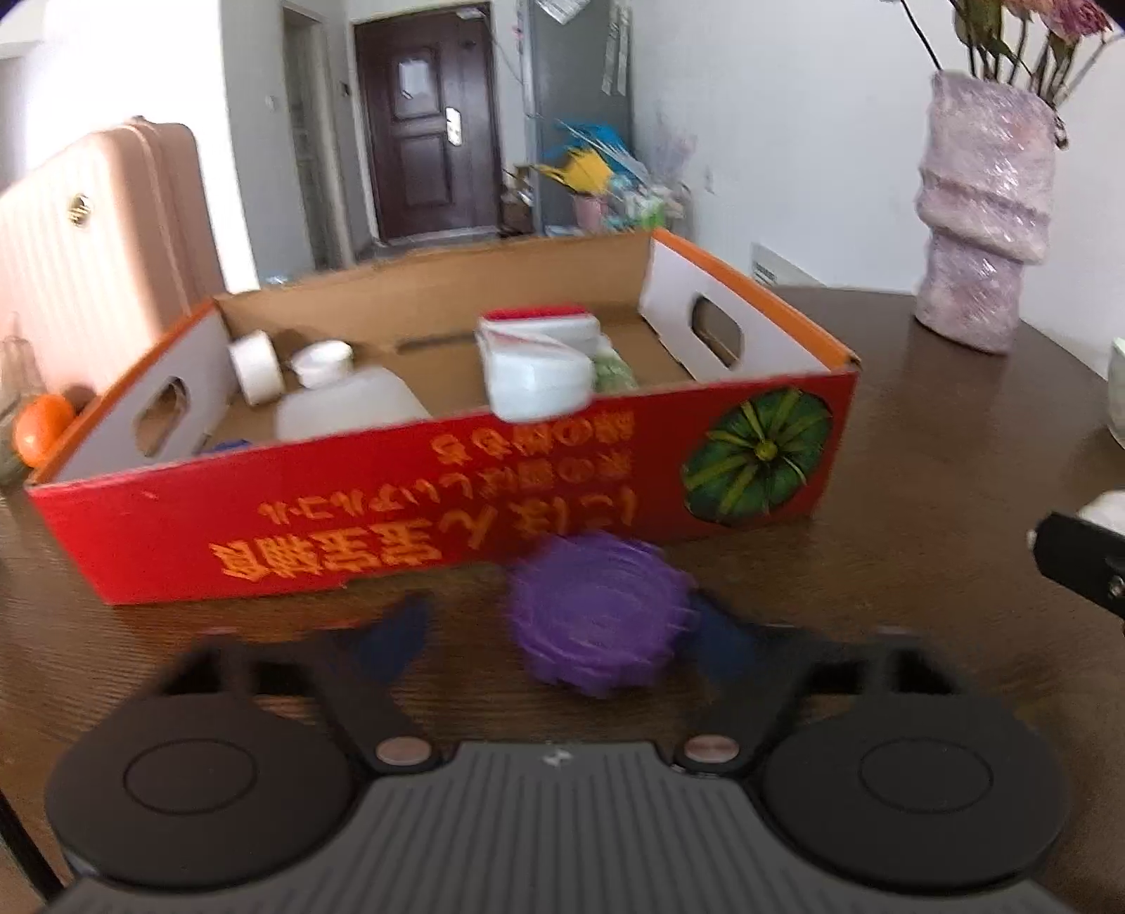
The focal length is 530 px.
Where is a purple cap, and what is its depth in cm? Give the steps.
Position in the image: (599, 610)
Edges: (512, 624), (689, 605)
Size in the image = √((689 - 512)² + (624 - 605)²) = 178 px
True size ≈ 4.9 cm
Depth = focal length · true size / size in the image = 530 · 4.9 / 178 = 14.6 cm
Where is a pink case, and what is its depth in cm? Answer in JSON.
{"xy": [134, 239], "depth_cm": 26.3}
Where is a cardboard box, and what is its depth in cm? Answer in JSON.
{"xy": [728, 433], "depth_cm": 16.4}
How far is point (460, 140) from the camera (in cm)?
371.1
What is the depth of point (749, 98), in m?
1.09
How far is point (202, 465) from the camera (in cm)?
13.5
